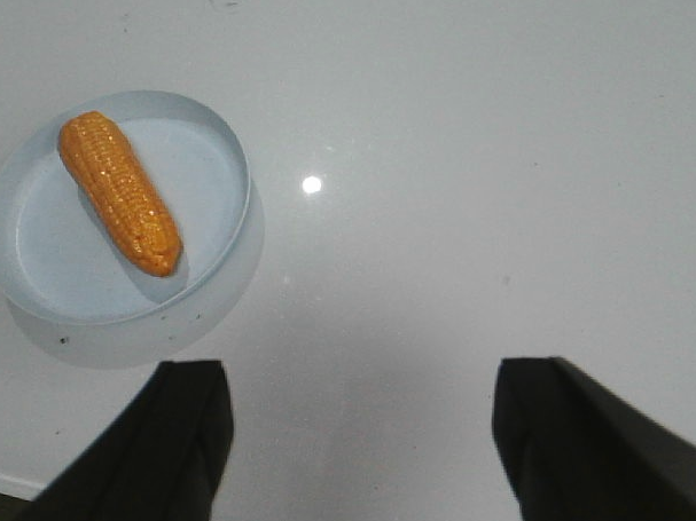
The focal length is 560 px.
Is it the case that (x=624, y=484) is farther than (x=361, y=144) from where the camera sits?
No

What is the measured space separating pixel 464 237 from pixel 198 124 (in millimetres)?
214

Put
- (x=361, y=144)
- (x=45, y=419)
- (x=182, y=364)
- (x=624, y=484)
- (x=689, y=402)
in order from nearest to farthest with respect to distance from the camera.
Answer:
(x=624, y=484)
(x=182, y=364)
(x=689, y=402)
(x=45, y=419)
(x=361, y=144)

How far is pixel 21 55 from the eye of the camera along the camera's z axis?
1.547 ft

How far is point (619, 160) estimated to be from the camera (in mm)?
389

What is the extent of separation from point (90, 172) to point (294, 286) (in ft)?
0.496

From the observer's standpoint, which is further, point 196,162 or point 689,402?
point 196,162

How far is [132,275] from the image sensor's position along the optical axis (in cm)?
38.0

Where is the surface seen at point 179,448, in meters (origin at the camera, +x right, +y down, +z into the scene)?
(-0.025, 0.028, 0.084)

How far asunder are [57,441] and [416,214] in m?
0.264

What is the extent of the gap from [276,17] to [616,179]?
29.4cm

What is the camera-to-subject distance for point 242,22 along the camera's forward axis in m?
0.469

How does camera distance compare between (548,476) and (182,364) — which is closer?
(548,476)

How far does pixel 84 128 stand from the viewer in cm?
37.9

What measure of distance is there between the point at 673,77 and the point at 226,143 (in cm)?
33.1

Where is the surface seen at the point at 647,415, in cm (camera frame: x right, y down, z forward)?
(16.9, 8.7, 32.3)

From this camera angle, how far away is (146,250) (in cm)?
35.3

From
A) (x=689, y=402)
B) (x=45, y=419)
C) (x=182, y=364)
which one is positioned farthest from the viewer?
(x=45, y=419)

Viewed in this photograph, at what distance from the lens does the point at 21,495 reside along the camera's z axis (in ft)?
1.085

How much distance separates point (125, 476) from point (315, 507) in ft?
0.859

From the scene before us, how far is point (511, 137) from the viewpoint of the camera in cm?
40.3

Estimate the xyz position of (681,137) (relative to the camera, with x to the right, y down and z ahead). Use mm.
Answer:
(231, -85, 393)

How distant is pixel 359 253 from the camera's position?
37.6 centimetres
